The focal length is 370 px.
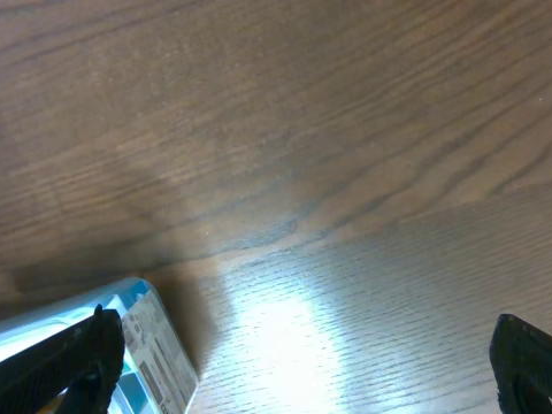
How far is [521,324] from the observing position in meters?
0.081

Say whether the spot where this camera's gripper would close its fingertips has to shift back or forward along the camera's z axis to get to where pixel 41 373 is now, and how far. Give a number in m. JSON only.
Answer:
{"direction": "back", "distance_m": 0.023}

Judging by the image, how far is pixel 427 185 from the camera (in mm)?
258

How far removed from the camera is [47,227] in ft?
1.005

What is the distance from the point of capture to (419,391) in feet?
0.955

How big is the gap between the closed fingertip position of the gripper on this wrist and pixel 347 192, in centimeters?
18.4

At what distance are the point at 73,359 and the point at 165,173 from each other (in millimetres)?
216

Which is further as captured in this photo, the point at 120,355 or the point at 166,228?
the point at 166,228

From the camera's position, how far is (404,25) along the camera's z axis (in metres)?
0.240

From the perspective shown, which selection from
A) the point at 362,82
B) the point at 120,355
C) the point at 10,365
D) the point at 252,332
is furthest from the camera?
the point at 252,332

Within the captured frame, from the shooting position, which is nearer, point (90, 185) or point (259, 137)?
point (259, 137)

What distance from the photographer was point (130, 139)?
282 mm

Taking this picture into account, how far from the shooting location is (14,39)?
27.9 cm

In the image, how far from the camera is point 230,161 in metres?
0.275

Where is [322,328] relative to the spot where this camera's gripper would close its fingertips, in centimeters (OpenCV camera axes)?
(2.9, 6.1, 19.7)

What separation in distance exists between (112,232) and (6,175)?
0.092 meters

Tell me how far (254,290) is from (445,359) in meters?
0.159

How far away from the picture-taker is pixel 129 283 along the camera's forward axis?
28.2 centimetres

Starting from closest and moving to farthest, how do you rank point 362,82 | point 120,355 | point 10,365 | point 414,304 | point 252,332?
1. point 10,365
2. point 120,355
3. point 362,82
4. point 414,304
5. point 252,332

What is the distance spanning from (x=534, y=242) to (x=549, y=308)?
0.055m

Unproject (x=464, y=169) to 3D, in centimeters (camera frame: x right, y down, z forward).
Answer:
(13.2, -2.6, 25.2)

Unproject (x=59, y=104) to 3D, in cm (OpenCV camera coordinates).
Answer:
(-15.8, -7.5, 28.4)

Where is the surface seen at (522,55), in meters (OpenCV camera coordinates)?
(0.163, -0.100, 0.232)

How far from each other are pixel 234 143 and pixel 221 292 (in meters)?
0.117

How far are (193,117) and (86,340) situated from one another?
211mm

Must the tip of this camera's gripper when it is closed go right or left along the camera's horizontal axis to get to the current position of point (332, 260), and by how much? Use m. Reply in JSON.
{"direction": "right", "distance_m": 0.036}
